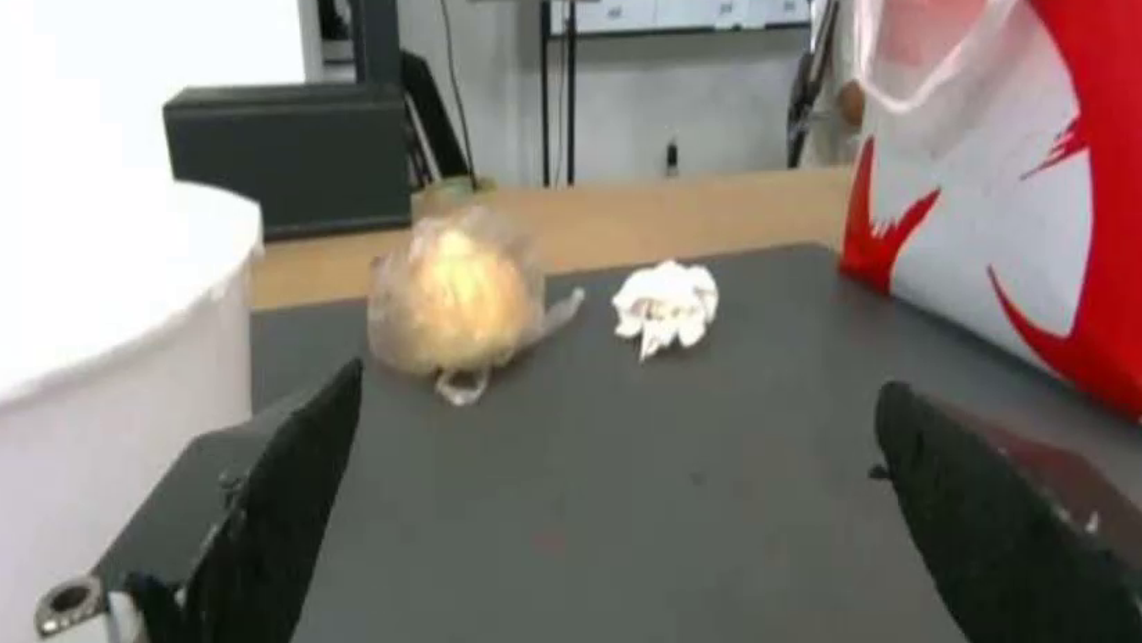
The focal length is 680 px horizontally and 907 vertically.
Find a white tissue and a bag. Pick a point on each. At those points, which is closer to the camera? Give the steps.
White tissue: pixel (664, 305), depth ≈ 40.4 cm
Bag: pixel (1044, 190), depth ≈ 34.2 cm
Depths: 34.2 < 40.4
Closer: bag
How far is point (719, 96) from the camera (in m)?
3.353
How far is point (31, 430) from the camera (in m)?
0.167
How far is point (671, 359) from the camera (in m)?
0.400
